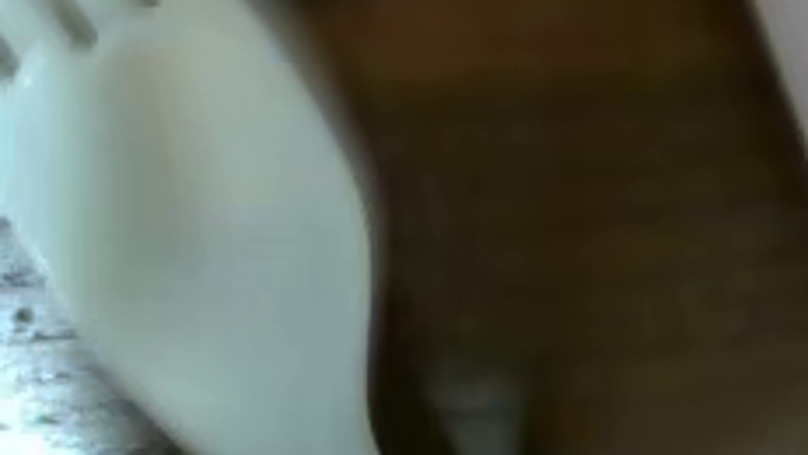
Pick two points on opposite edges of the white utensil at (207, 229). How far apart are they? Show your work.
Physical size ≈ 2.6 cm
Endpoints: (75, 319), (344, 136)
Size in the image = √((344 − 75)² + (319 − 136)²) = 325 px
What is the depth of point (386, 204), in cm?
8.9
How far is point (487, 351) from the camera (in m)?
0.09
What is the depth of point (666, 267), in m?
0.09
